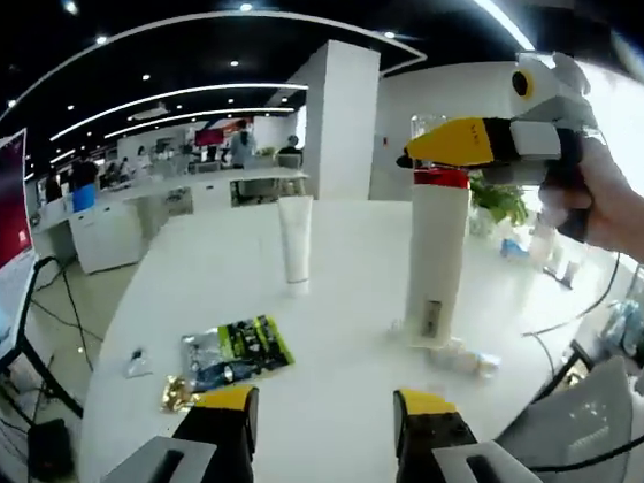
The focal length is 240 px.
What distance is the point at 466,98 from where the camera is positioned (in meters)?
2.095

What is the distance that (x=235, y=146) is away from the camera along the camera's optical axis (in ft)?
11.990

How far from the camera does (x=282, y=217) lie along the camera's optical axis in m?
0.392

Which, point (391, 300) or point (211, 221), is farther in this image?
point (211, 221)

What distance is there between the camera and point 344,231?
2.670ft

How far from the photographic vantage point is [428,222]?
0.138m

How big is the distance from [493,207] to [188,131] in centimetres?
533.4

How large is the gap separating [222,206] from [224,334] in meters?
2.167

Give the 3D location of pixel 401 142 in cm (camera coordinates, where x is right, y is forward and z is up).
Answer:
(108.7, 308.7, 142.4)

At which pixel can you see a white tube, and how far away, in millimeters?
(296, 244), 408 millimeters

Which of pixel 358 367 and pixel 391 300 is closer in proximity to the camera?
pixel 358 367

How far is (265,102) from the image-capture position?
4.580m

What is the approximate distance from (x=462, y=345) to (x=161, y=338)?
1.597 ft

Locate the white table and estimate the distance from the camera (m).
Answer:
[339,359], 0.309 m

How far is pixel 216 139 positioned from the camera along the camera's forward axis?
13.701 feet

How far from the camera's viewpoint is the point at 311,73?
259.6 cm

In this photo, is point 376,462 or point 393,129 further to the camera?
point 393,129

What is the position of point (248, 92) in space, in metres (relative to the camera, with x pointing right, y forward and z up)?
(-1.497, 4.230, 3.159)

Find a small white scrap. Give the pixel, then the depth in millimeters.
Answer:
(138, 362), 259 millimeters

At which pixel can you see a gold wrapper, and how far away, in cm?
(178,389), 23.2 cm

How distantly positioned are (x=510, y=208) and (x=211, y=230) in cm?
121.7

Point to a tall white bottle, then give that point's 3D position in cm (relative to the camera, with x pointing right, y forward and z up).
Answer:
(436, 267), at (7.1, 13.9, -1.4)
